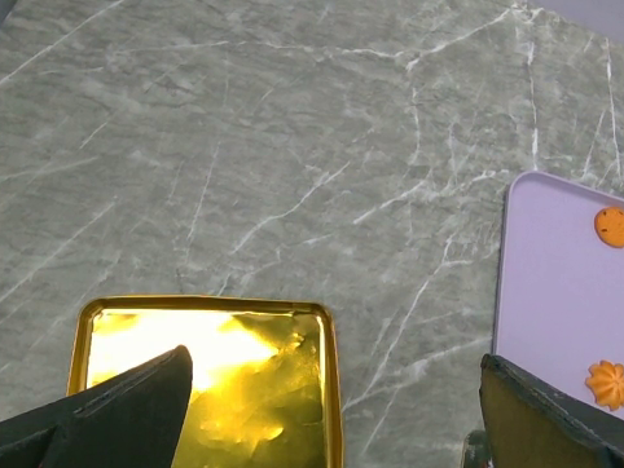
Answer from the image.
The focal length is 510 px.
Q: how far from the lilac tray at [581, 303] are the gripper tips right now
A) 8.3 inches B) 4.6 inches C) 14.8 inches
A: C
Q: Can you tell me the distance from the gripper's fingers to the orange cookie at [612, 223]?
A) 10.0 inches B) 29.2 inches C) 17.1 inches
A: C
